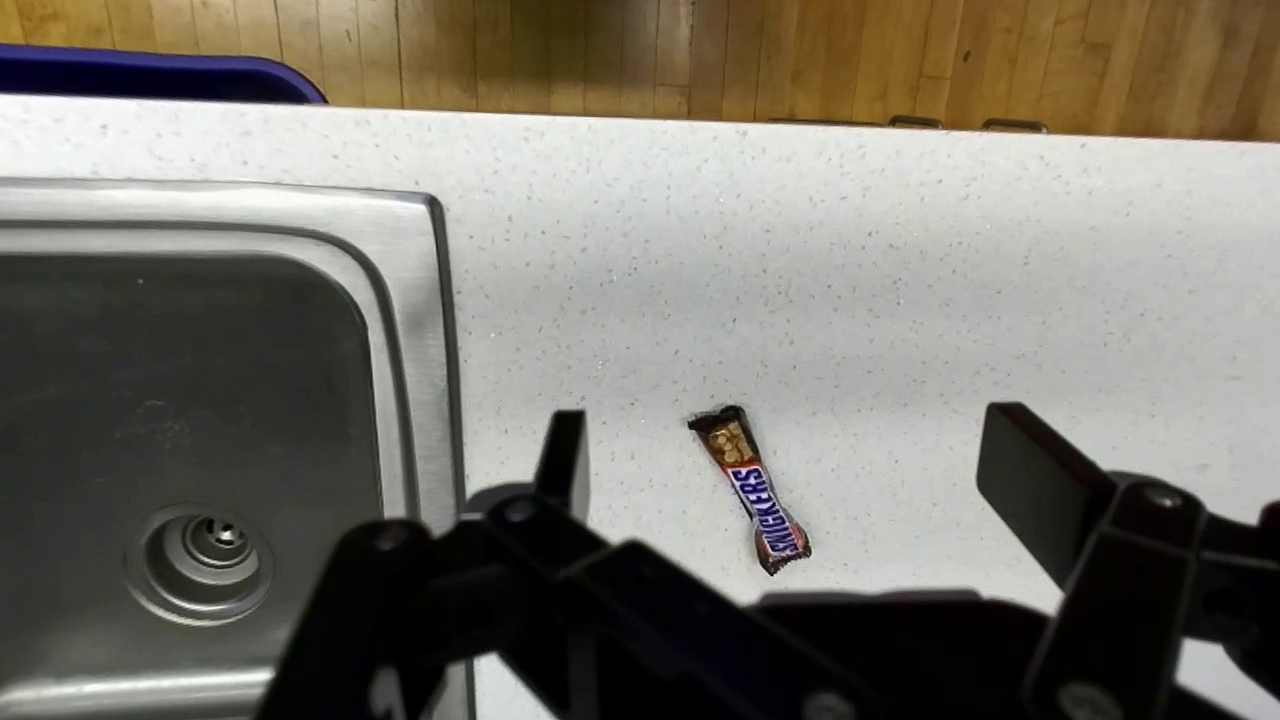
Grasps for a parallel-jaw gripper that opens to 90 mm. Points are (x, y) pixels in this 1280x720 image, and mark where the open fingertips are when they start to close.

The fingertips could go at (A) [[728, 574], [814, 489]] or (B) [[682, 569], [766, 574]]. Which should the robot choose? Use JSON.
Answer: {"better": "A", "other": "slips"}

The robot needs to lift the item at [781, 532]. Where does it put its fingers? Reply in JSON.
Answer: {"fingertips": [[725, 498], [779, 472]]}

